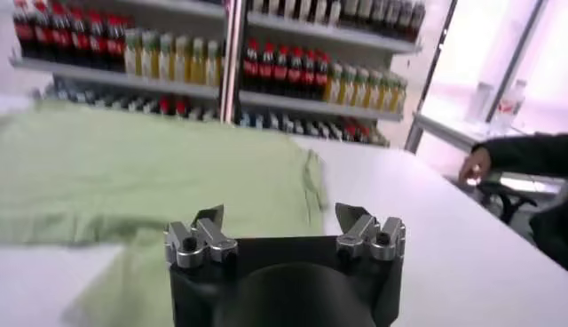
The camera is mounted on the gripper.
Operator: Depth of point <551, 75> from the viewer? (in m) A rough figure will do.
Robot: Depth: 2.2m.
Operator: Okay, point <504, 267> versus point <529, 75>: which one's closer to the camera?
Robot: Point <504, 267>, by the look of it.
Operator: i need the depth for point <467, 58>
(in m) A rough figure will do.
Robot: 2.2m, roughly.
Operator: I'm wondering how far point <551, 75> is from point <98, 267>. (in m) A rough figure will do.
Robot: Close to 3.0m.
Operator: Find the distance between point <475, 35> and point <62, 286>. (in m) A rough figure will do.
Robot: Looks like 2.6m.
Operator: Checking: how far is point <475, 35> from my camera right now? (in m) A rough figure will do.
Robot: 2.1m, roughly.
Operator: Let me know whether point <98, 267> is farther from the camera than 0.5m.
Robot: No.
